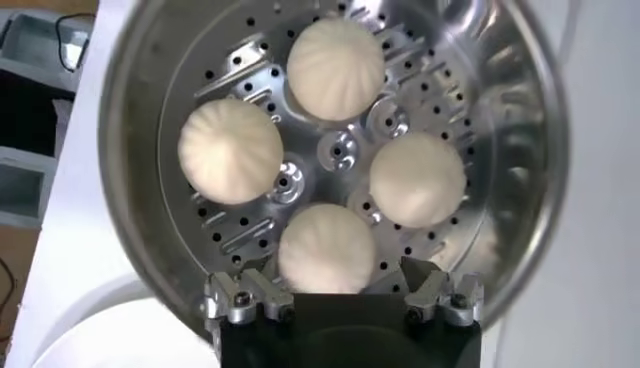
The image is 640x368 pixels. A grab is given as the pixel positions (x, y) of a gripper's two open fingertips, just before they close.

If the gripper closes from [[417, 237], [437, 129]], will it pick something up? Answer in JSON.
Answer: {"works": true}

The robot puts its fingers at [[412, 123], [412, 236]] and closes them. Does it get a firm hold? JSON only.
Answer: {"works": true}

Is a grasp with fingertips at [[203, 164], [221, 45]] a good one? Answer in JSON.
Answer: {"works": false, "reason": "finger_hits_object"}

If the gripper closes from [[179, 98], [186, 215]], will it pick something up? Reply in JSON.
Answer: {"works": false, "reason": "slips"}

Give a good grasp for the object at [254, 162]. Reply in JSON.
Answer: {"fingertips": [[207, 207], [259, 98]]}

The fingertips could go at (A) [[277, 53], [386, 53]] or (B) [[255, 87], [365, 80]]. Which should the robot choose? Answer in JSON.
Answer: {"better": "A", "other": "finger_hits_object"}

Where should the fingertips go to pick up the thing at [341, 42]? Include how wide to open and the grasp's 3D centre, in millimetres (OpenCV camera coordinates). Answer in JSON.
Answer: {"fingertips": [[280, 51], [386, 99]], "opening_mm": 90, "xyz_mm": [8, -85, 253]}

